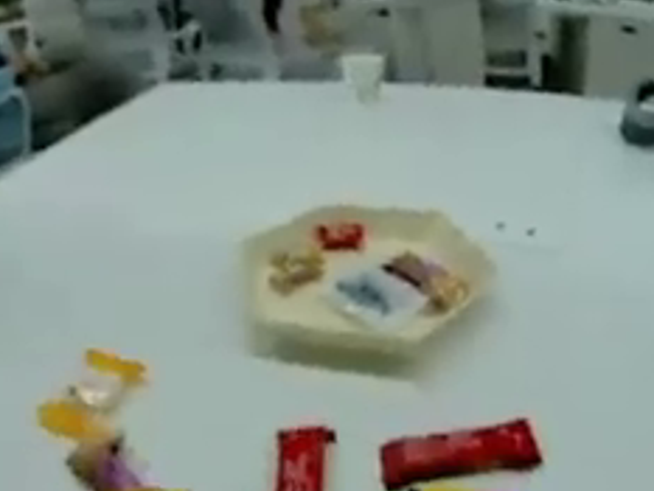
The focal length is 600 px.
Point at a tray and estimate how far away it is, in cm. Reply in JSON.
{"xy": [298, 321], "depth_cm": 42.0}
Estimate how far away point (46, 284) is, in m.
0.530
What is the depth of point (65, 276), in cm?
54.4
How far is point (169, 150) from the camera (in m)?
0.858
